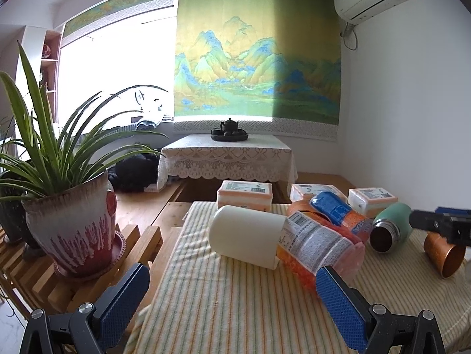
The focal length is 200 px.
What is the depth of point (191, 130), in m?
1.615
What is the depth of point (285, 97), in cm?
149.2
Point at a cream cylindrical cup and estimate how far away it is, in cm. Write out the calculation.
Pixel: (240, 233)
Edge pixels: (240, 260), (250, 209)
Size in the image = sqrt((250 - 240)^2 + (260 - 209)^2) = 52 px
Physical size ≈ 6.8 cm
Distance from the camera = focal length * physical size / size in the image = 200 * 6.8 / 52 = 26.2 cm
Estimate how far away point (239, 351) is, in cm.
16.0
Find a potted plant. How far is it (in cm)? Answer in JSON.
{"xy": [68, 199], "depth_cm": 18.3}
